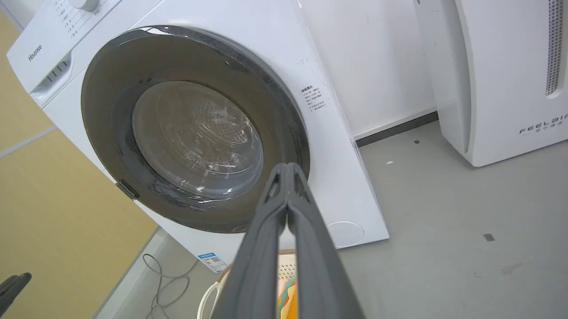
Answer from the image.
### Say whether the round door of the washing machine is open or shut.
The round door of the washing machine is shut.

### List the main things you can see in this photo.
A front-loading washing machine, a basket with something colourful in it, another white appliance, a cable and a dark gripper are in view.

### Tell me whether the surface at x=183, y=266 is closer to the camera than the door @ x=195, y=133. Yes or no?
no

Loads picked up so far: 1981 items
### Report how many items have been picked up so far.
1981 items

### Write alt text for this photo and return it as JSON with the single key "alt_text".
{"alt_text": "Tilted view of a white front-loading washing machine on a grey floor, with a dark gripper in the foreground."}

